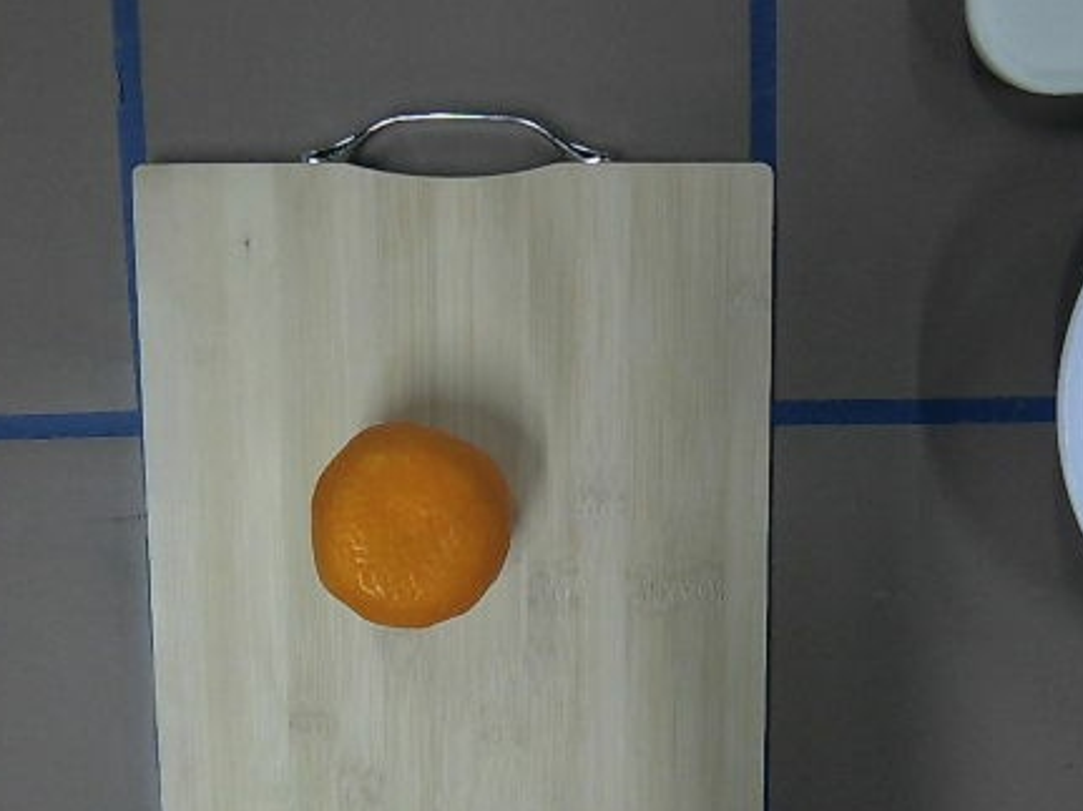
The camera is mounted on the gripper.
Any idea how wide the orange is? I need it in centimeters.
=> 6.6 cm
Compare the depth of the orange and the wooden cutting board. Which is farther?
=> the wooden cutting board
